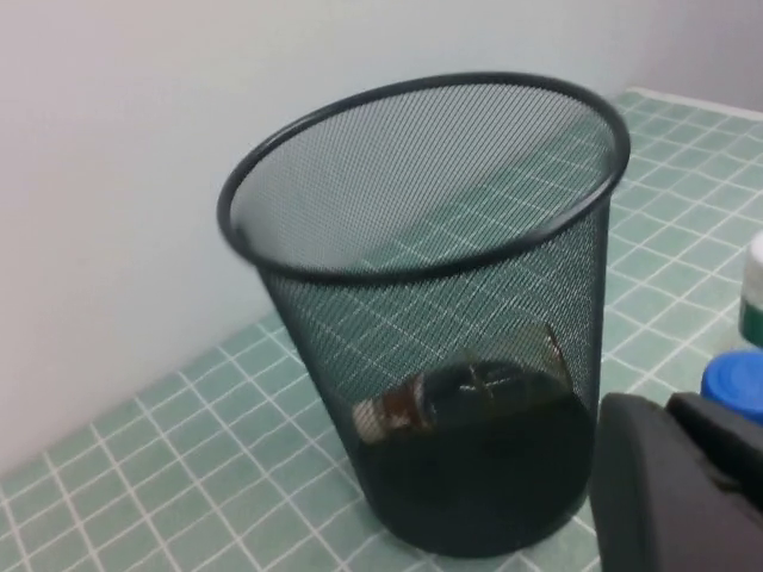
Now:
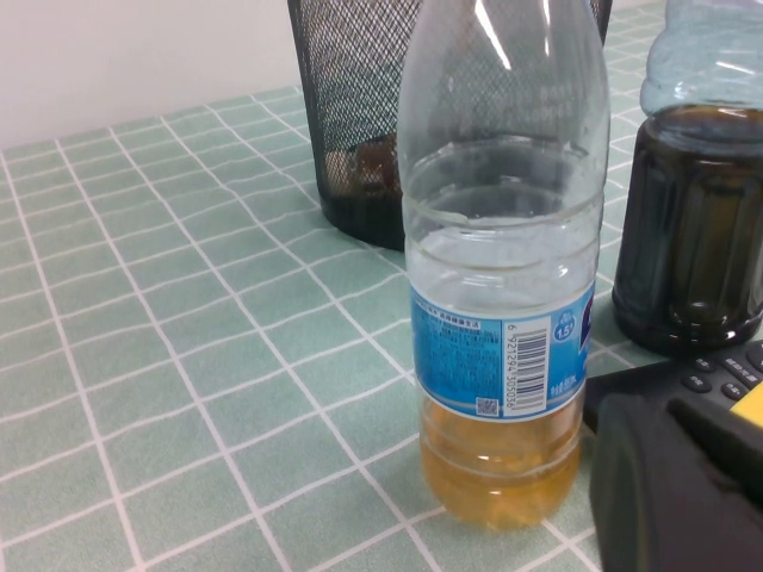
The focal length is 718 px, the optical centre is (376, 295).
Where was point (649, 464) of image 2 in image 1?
on the gripper
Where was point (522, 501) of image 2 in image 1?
out of view
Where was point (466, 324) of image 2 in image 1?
out of view
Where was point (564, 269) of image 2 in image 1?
out of view
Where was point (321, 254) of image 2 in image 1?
out of view
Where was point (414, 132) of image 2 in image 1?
out of view
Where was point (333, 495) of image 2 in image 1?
out of view
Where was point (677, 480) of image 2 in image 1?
on the gripper
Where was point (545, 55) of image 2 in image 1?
out of view
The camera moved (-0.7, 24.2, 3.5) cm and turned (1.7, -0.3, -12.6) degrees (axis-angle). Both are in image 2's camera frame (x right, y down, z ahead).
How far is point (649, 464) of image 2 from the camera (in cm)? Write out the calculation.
Same point in image 1: it moves with the camera, so can't triangulate
Depth by eye ≈ 8.6 cm
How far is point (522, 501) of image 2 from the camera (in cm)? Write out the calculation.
Same point in image 1: out of view, so can't triangulate
Depth by eye ≈ 26.0 cm
